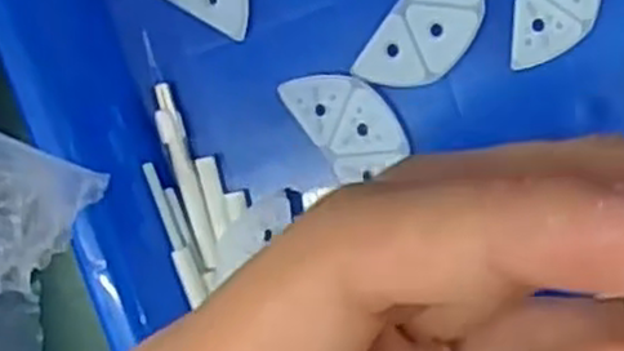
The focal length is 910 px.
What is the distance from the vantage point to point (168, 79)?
0.771 ft

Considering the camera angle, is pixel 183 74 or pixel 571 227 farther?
pixel 183 74

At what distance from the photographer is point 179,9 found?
0.752ft

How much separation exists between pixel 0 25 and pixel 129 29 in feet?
0.10

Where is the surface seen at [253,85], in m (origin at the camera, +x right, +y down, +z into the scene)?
(-0.014, -0.022, 0.232)

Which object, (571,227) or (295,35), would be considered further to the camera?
(295,35)

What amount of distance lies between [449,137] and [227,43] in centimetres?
5.9

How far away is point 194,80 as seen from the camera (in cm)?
23.5

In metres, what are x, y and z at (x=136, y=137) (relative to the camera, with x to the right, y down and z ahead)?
(-0.043, -0.009, 0.235)

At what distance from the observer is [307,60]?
22.9 cm

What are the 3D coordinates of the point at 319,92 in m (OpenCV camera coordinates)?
(0.002, -0.020, 0.224)

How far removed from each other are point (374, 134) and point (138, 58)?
2.42 inches

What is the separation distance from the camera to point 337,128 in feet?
0.74

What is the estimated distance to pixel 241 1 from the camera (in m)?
0.23

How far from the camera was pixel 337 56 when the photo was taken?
8.96 inches

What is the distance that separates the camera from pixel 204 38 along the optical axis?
231mm

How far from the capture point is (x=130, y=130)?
0.23 metres

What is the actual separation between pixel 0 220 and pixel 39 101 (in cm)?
3.5

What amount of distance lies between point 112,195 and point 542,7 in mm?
112
